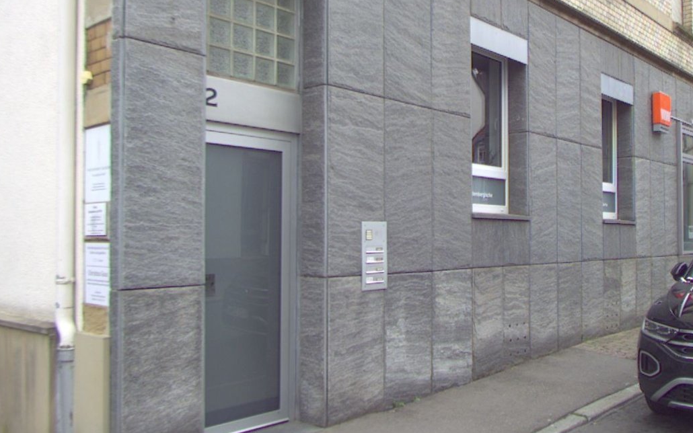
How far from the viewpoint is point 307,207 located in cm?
535

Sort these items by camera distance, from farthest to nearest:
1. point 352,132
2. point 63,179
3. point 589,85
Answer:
point 589,85, point 352,132, point 63,179

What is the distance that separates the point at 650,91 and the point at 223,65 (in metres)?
7.34

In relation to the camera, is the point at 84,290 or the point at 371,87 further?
the point at 371,87

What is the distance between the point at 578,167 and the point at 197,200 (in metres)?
5.12

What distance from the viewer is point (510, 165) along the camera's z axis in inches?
293

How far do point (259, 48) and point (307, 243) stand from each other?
1480mm

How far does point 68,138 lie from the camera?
175 inches

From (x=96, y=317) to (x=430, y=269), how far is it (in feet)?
9.41

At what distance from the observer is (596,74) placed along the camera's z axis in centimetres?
846

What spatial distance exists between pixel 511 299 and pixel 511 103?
2156 mm

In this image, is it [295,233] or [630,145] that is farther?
[630,145]

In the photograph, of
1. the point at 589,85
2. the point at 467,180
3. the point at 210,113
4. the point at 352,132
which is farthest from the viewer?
the point at 589,85

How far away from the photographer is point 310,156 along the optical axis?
528 centimetres

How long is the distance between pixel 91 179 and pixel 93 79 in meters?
0.61

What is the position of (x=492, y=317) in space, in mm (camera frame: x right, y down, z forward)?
(1478, 975, 6632)

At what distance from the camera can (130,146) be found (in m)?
4.06

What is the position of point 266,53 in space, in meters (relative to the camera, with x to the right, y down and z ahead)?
(-0.60, -1.19, 5.14)

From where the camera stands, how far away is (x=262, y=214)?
5.21 m

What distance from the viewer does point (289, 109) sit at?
5.30 m

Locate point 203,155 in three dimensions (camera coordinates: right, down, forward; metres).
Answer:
(-0.98, -0.41, 4.73)

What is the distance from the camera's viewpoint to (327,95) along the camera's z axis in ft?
17.1
